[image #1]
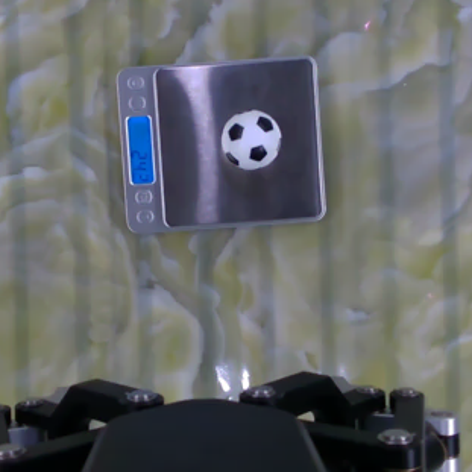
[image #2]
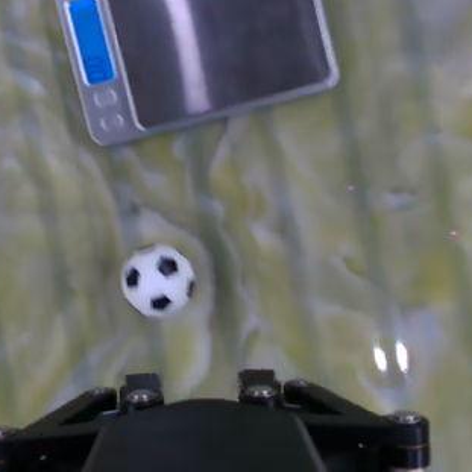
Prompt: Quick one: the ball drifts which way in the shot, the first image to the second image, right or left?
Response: left

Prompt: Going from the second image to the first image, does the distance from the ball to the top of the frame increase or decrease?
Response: decrease

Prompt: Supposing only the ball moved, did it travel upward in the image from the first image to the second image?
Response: no

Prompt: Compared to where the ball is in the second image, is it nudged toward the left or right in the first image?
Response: right

